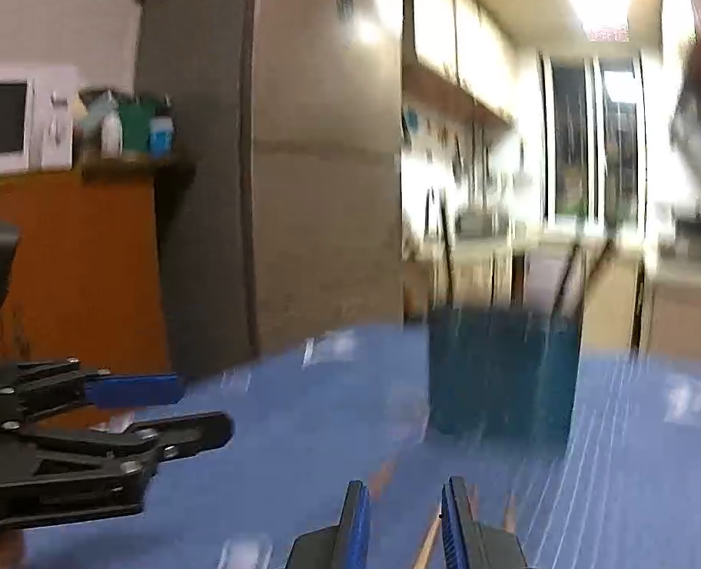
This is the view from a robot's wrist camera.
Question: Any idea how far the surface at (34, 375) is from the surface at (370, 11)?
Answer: approx. 128.5 centimetres

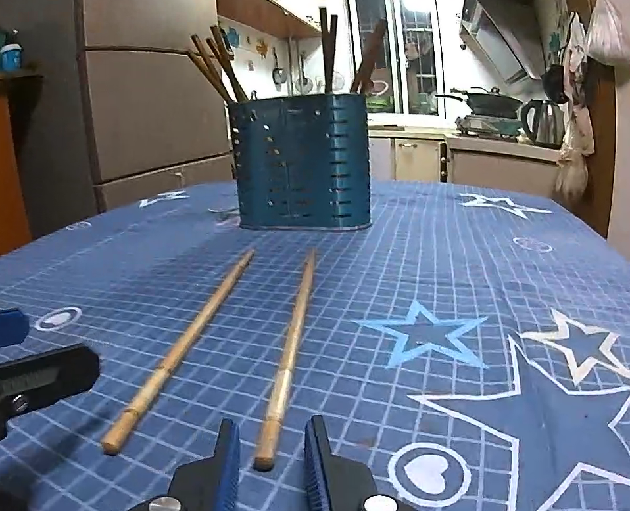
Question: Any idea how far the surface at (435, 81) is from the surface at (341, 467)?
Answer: approx. 363.7 centimetres

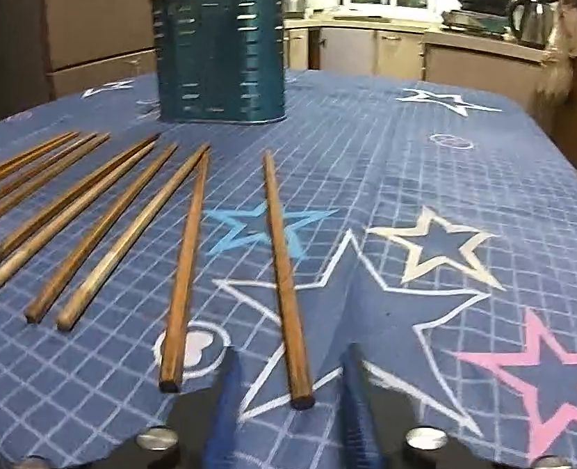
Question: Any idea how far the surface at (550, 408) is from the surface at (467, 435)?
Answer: approx. 3.3 centimetres

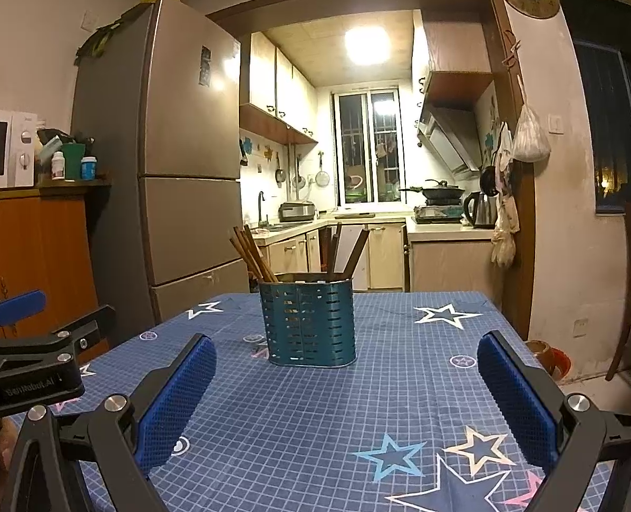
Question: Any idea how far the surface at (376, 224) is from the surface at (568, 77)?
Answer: approx. 225.1 centimetres

